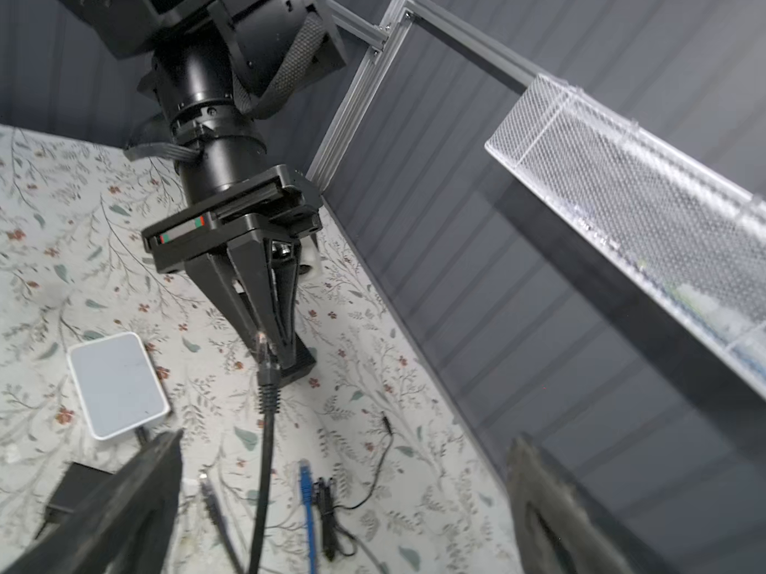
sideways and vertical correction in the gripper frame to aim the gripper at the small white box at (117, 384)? The in-plane displacement from the gripper axis to the small white box at (117, 384) amounts to 9.1 in to the left and 8.3 in down.
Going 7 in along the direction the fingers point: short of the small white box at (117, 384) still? Yes
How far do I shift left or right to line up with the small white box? 9.1 in to the left to line up with the small white box.
